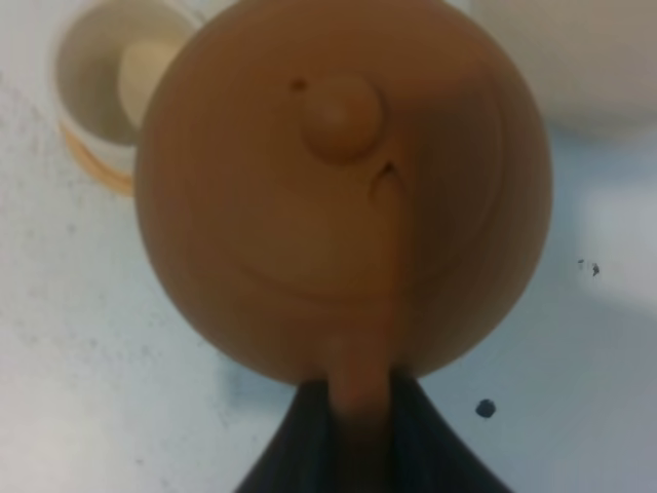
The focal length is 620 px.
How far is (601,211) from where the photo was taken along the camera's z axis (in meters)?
0.26

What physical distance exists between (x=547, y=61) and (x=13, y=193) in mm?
213

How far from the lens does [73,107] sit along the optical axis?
0.21 m

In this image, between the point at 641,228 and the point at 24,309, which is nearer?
the point at 24,309

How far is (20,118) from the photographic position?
23.1cm

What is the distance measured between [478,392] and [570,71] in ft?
0.44

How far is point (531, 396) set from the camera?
24.8cm

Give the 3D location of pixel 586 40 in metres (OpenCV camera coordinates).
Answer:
(0.106, -0.086, 0.261)

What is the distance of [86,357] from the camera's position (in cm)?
22.7

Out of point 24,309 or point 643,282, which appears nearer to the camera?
point 24,309

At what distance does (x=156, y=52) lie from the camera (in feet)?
0.75

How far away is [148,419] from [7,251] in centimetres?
7.9

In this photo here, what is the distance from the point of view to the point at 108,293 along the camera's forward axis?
0.754 feet

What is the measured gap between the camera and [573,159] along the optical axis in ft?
0.85

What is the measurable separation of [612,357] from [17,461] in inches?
8.93

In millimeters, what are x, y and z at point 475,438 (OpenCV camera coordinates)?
(56, 73, 243)
